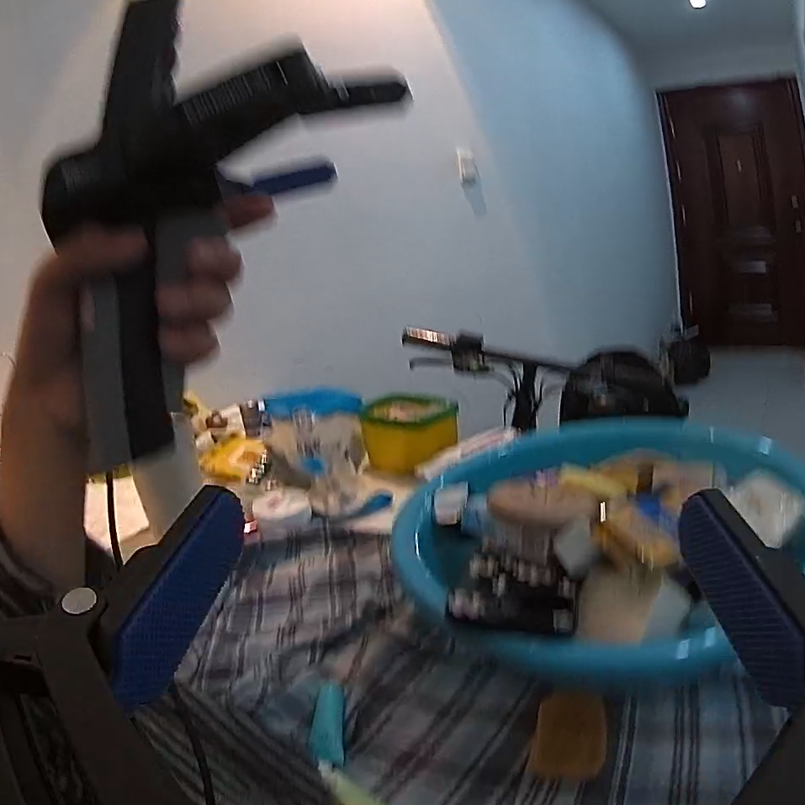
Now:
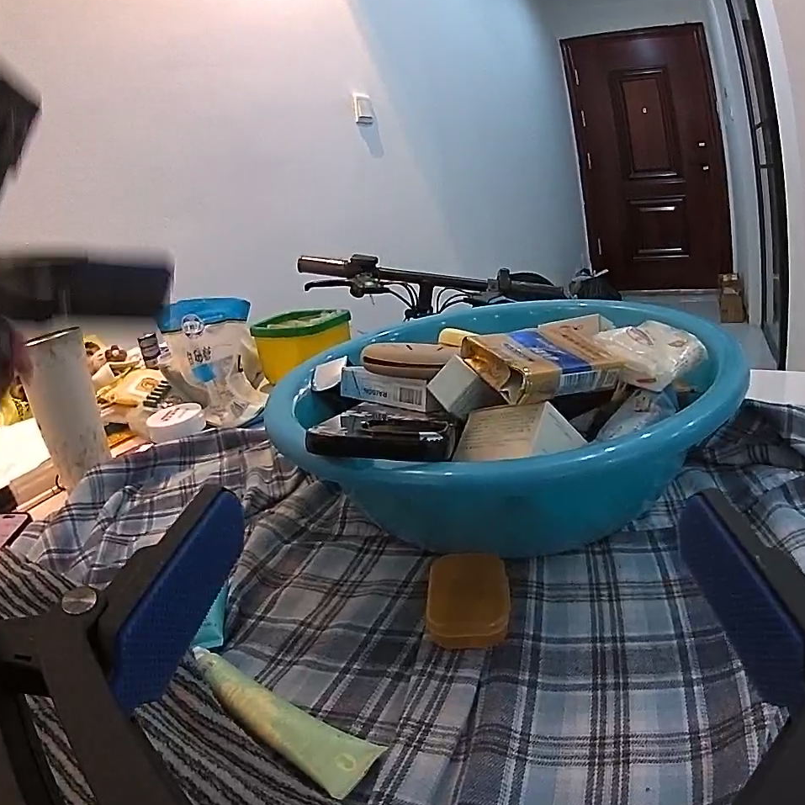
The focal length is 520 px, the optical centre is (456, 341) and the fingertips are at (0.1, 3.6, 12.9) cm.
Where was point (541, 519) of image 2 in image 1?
[645, 679]
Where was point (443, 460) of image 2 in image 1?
[568, 636]
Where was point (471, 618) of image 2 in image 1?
[571, 757]
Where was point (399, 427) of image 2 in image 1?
[532, 608]
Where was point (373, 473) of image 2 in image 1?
[504, 648]
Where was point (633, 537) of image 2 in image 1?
[718, 682]
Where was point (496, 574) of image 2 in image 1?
[596, 714]
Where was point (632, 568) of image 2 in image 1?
[714, 710]
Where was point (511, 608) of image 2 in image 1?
[606, 748]
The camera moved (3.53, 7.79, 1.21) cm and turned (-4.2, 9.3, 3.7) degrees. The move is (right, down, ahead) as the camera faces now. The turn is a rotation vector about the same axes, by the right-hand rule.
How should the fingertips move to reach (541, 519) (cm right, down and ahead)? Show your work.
Match in image 1: (645, 679)
Lens distortion: too large to triangulate
Depth ≈ 25.1 cm
Right of the camera ≈ 4.3 cm
Down from the camera ≈ 9.1 cm
Offset = (right, down, depth) - fingertips = (4.3, 9.1, 25.1) - (0.1, 3.6, 12.9) = (4.2, 5.5, 12.2) cm
Would closing now pinch that exact spot? no
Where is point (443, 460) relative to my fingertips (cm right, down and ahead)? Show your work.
Match in image 1: (568, 636)
Lens distortion: too large to triangulate
Depth ≈ 24.0 cm
Right of the camera = (x - centre x) · depth / focal length = (443 - 456) · 24.0 / 520 = -0.6 cm
Down from the camera = (y - centre y) · depth / focal length = (460 - 341) · 24.0 / 520 = 5.5 cm
Offset = (right, down, depth) - fingertips = (-0.6, 5.5, 24.0) - (0.1, 3.6, 12.9) = (-0.7, 1.9, 11.1) cm
Would closing now pinch that exact spot? no
